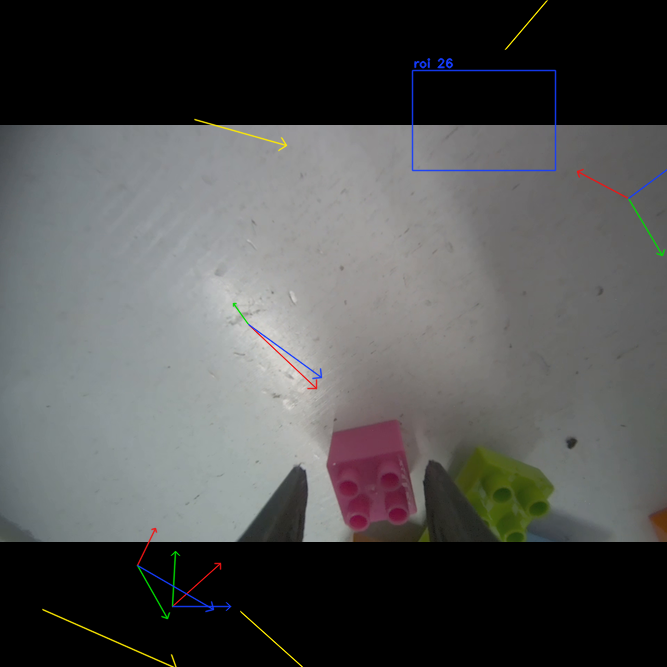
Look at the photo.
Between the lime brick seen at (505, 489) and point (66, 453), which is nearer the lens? the lime brick seen at (505, 489)
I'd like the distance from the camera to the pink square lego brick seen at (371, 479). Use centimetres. 9.4 cm
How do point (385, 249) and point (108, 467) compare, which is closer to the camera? point (385, 249)
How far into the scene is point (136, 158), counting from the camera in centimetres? 8.0 cm
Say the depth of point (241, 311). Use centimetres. 9.4 cm
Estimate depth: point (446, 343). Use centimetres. 9.5 cm
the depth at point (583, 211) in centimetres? 8.1 cm
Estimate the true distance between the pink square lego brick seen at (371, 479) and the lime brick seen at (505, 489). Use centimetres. 5.5 cm
